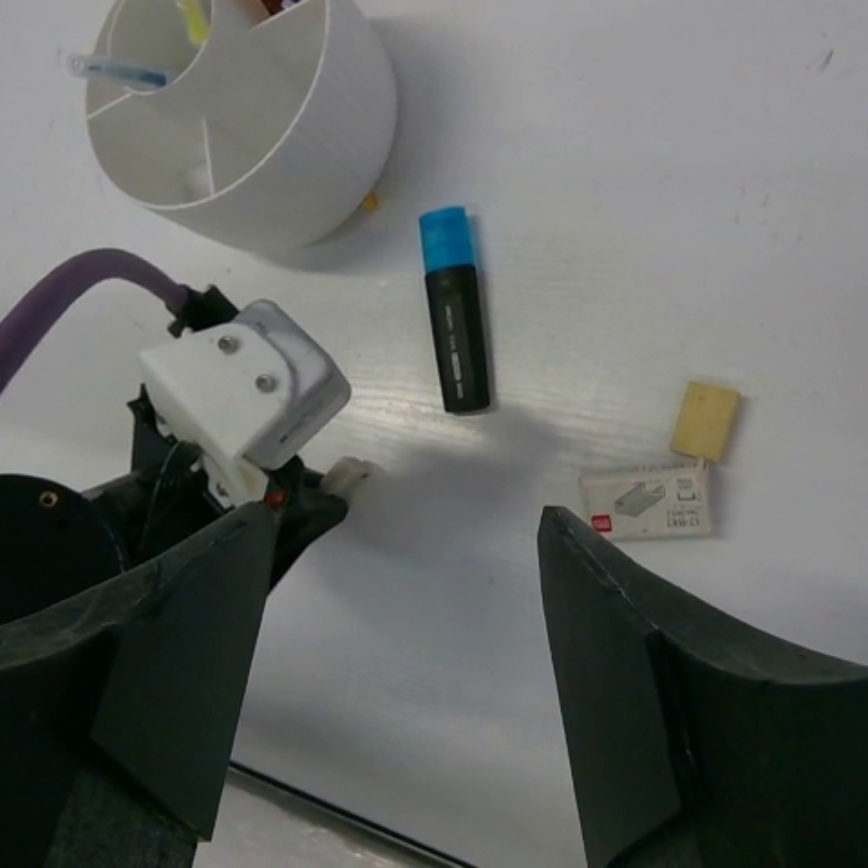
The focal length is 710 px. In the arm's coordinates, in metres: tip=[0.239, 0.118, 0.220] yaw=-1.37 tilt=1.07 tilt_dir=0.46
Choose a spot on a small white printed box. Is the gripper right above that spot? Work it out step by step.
Small white printed box: pixel (650, 501)
Going straight down, the gripper lands at: (600, 525)
Gap right in the picture ≈ 0.026 m
Gap up in the picture ≈ 0.010 m
Picture right, in the arm's axes = (cos(yaw), sin(yaw)) = (cos(-1.37), sin(-1.37)) = (0.199, -0.980)
Picture up, in the arm's axes = (-sin(yaw), cos(yaw)) = (0.980, 0.199)
Move = gap right × picture right + gap up × picture up = 0.026 × (0.199, -0.980) + 0.010 × (0.980, 0.199) = (0.015, -0.023) m
Target = tip + move = (0.239, 0.118) + (0.015, -0.023) = (0.254, 0.095) m
Distance to move = √(0.015² + (-0.023)²) = 0.027 m
Lined up (within 0.02 m)? 0.027 ≥ 0.02, so no
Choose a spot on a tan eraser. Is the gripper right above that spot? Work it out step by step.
Tan eraser: pixel (704, 416)
Going straight down, the gripper lands at: (600, 525)
Gap right in the picture ≈ 0.048 m
Gap up in the picture ≈ 0.047 m
Picture right, in the arm's axes = (cos(yaw), sin(yaw)) = (cos(-1.37), sin(-1.37)) = (0.199, -0.980)
Picture up, in the arm's axes = (-sin(yaw), cos(yaw)) = (0.980, 0.199)
Move = gap right × picture right + gap up × picture up = 0.048 × (0.199, -0.980) + 0.047 × (0.980, 0.199) = (0.056, -0.038) m
Target = tip + move = (0.239, 0.118) + (0.056, -0.038) = (0.295, 0.080) m
Distance to move = √(0.056² + (-0.038)²) = 0.068 m
Lined up (within 0.02 m)? 0.068 ≥ 0.02, so no
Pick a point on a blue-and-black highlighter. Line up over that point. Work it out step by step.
Blue-and-black highlighter: pixel (454, 313)
Going straight down, the gripper lands at: (600, 525)
Gap right in the picture ≈ -0.066 m
Gap up in the picture ≈ 0.104 m
Picture right, in the arm's axes = (cos(yaw), sin(yaw)) = (cos(-1.37), sin(-1.37)) = (0.199, -0.980)
Picture up, in the arm's axes = (-sin(yaw), cos(yaw)) = (0.980, 0.199)
Move = gap right × picture right + gap up × picture up = -0.066 × (0.199, -0.980) + 0.104 × (0.980, 0.199) = (0.089, 0.085) m
Target = tip + move = (0.239, 0.118) + (0.089, 0.085) = (0.328, 0.203) m
Distance to move = √(0.089² + 0.085²) = 0.123 m
Already lined up (within 0.02 m)? 0.123 ≥ 0.02, so no
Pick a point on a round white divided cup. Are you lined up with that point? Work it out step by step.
Round white divided cup: pixel (243, 118)
Going straight down, the gripper lands at: (600, 525)
Gap right in the picture ≈ -0.147 m
Gap up in the picture ≈ 0.192 m
Picture right, in the arm's axes = (cos(yaw), sin(yaw)) = (cos(-1.37), sin(-1.37)) = (0.199, -0.980)
Picture up, in the arm's axes = (-sin(yaw), cos(yaw)) = (0.980, 0.199)
Move = gap right × picture right + gap up × picture up = -0.147 × (0.199, -0.980) + 0.192 × (0.980, 0.199) = (0.159, 0.182) m
Target = tip + move = (0.239, 0.118) + (0.159, 0.182) = (0.398, 0.300) m
Distance to move = √(0.159² + 0.182²) = 0.242 m
Lined up (within 0.02 m)? 0.242 ≥ 0.02, so no
